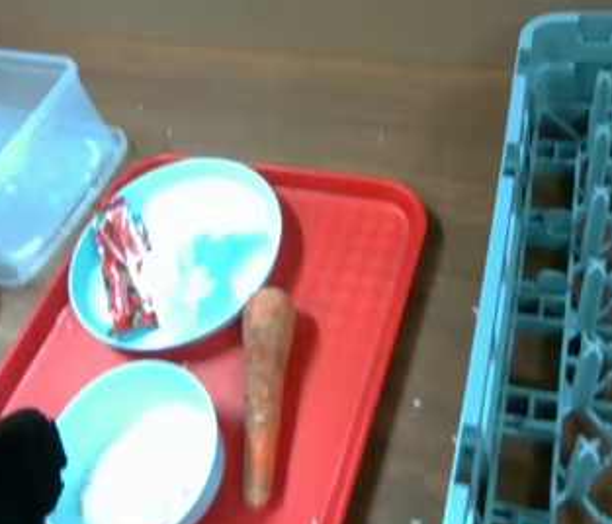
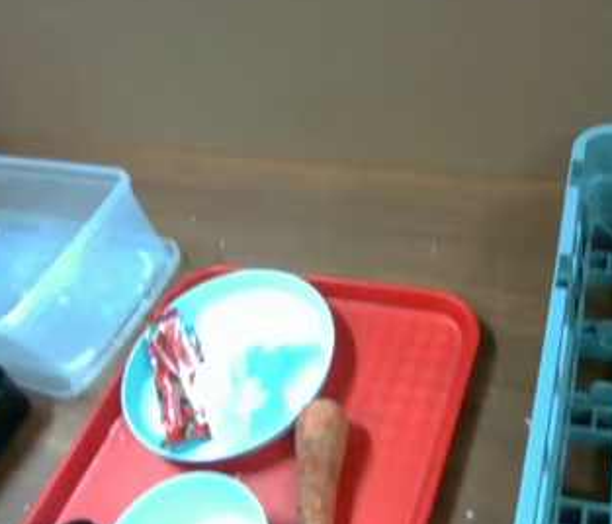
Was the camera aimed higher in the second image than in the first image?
yes
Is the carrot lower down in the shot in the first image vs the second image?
no
